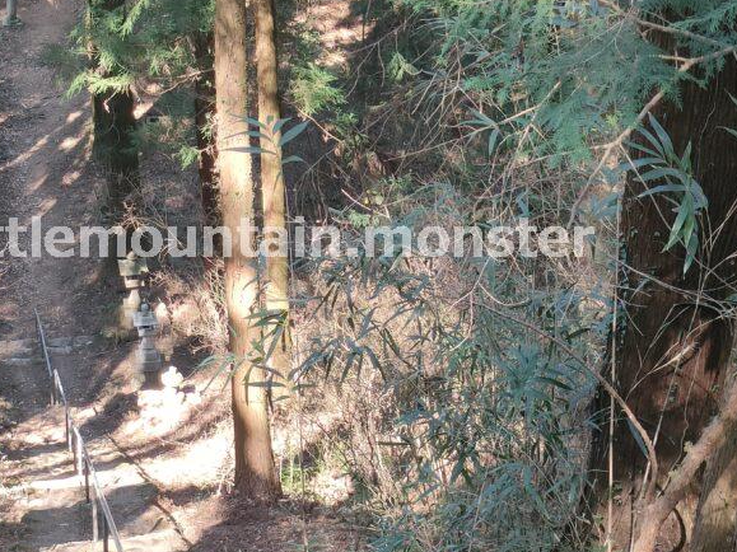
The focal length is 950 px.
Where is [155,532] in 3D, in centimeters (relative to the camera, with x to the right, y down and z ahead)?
(-208, 251, 921)

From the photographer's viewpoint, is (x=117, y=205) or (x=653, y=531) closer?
(x=653, y=531)

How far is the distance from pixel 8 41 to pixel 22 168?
7044mm

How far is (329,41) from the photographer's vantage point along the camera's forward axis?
829 inches

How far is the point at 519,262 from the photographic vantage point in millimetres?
5770

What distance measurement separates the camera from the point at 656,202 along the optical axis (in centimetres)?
471

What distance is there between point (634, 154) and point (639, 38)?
1.02m

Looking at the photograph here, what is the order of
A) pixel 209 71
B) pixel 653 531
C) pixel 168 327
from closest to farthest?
pixel 653 531 → pixel 209 71 → pixel 168 327

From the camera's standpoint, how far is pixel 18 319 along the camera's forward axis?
57.3 ft

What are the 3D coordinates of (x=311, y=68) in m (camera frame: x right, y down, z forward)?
(-0.80, -2.90, 13.22)

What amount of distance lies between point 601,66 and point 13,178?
62.7ft

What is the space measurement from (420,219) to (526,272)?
0.76 metres

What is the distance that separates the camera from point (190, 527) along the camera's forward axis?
924cm

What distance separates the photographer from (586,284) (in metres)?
5.77

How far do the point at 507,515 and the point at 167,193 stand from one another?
14.7 m

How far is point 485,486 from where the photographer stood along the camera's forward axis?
4.77 meters

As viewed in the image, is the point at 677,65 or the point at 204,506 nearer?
the point at 677,65

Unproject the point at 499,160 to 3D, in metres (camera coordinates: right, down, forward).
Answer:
(0.75, -0.66, 5.57)

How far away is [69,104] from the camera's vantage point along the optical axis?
78.5 ft

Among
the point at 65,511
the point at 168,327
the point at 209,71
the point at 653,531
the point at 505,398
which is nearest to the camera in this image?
the point at 653,531

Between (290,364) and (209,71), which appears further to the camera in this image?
(209,71)

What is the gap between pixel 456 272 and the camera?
539cm

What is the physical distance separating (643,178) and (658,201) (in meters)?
1.21
